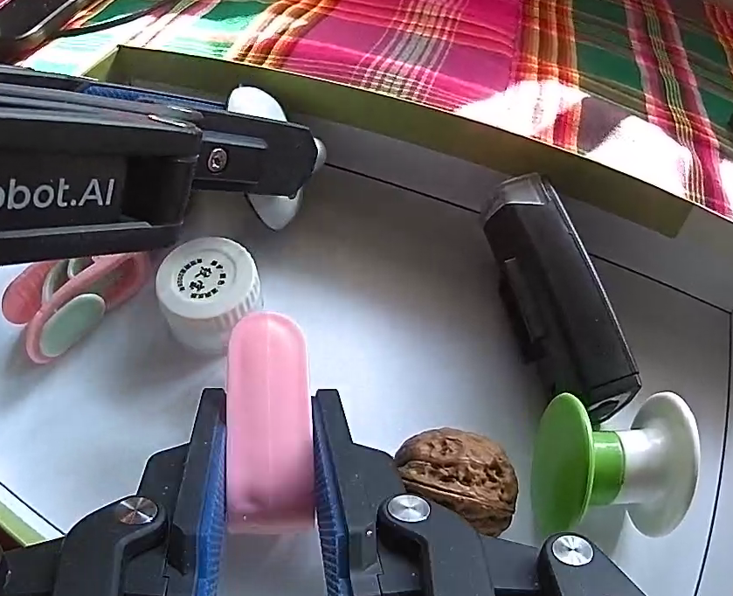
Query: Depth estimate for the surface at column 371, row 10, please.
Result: ~25.2 cm
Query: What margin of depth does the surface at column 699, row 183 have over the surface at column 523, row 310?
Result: ~5.8 cm
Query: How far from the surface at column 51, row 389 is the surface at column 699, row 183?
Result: ~24.8 cm
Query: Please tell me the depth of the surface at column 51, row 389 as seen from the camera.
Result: ~13.0 cm
